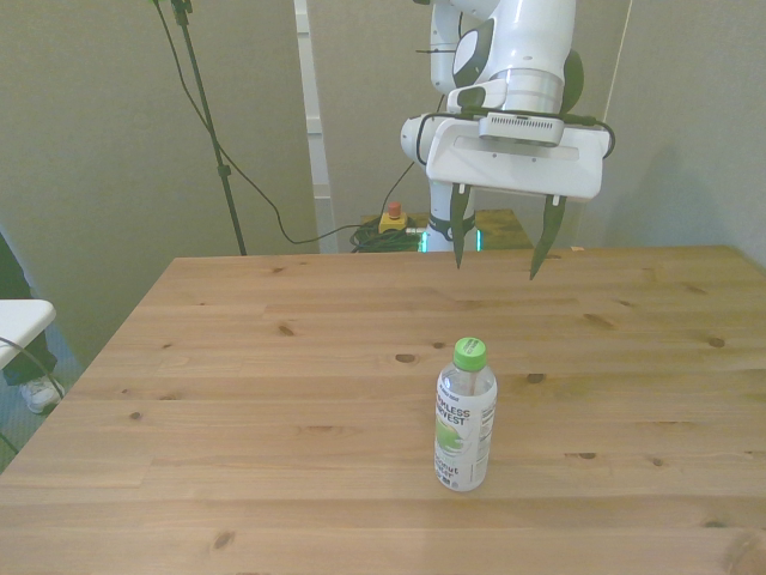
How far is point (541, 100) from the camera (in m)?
0.519
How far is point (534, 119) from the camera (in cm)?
53.3
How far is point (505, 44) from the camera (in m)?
0.536
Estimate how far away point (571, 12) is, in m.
0.525
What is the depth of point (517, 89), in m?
0.520
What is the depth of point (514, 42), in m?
0.527
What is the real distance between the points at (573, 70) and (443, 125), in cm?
21.5
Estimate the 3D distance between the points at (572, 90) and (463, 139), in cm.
19.0
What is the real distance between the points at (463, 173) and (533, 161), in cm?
8.0
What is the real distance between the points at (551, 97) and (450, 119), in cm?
11.2
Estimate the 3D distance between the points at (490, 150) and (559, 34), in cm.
14.1
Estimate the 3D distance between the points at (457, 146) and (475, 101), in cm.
5.3
